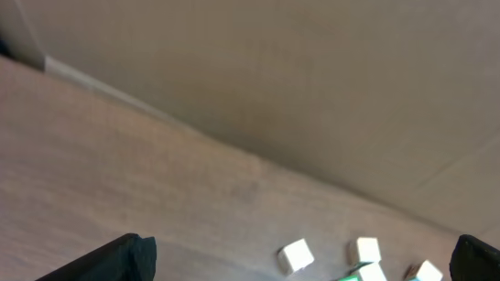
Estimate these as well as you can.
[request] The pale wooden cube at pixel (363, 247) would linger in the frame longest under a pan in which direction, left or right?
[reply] Right
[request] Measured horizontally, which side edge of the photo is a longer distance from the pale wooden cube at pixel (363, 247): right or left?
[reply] Left
